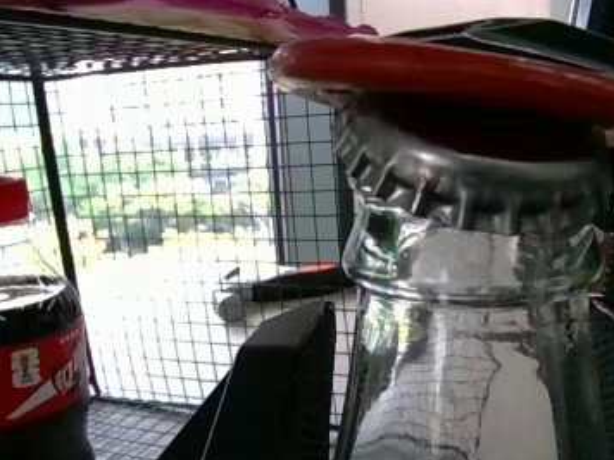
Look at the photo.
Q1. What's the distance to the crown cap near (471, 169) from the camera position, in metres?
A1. Roughly 0.070 m from the viewpoint.

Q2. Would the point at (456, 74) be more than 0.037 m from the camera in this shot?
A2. yep

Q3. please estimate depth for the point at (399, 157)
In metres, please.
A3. The camera is 0.074 m from the point at (399, 157).

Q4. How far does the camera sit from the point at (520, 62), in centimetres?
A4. Roughly 6.5 cm from the viewpoint.

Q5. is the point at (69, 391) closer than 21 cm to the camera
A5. nope

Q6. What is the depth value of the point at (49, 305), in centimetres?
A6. The point at (49, 305) sits about 28.5 cm away.

